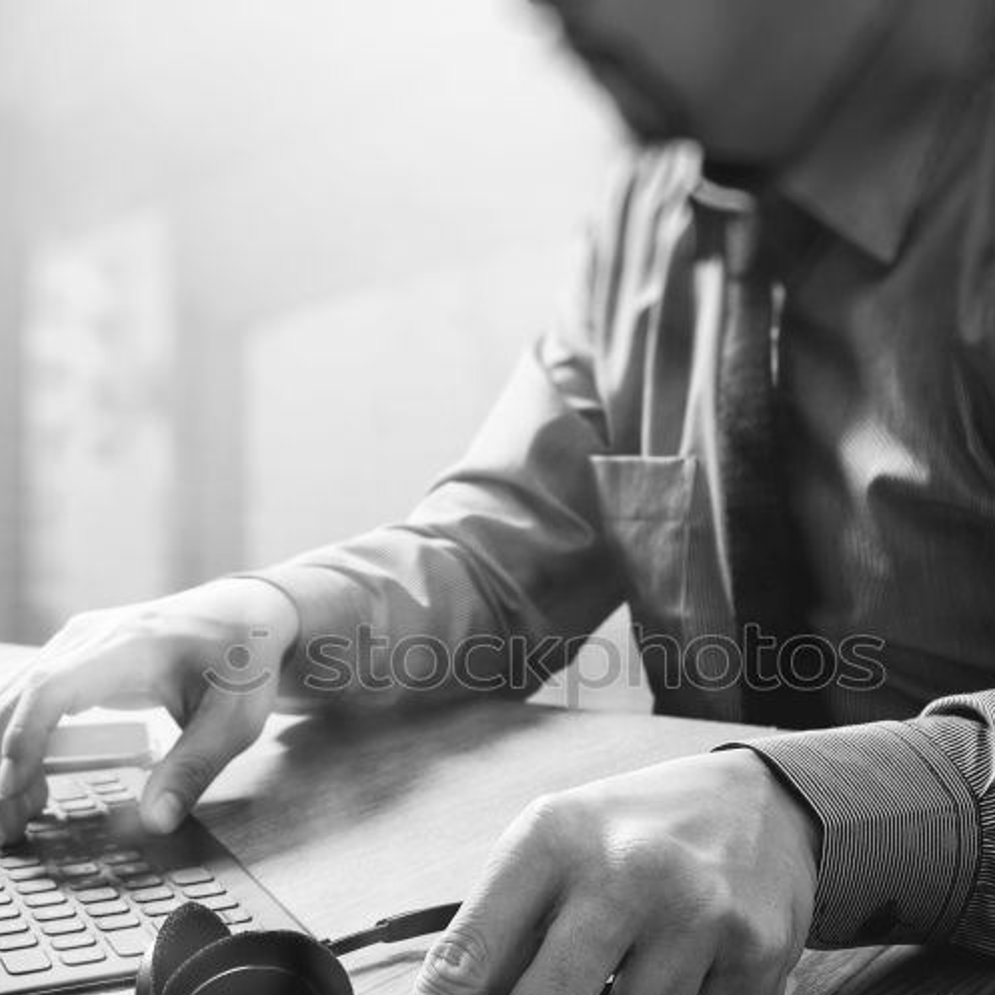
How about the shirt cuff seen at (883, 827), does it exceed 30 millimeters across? yes
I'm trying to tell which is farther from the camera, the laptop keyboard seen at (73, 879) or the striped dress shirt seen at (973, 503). For the laptop keyboard seen at (73, 879) versus the striped dress shirt seen at (973, 503), the deeper object is the striped dress shirt.
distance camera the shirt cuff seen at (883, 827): The distance between the camera and the shirt cuff seen at (883, 827) comes out to 741 millimeters.
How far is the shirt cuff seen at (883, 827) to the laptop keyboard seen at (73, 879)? distance from the shirt cuff seen at (883, 827) to the laptop keyboard seen at (73, 879) is roughly 334 millimeters
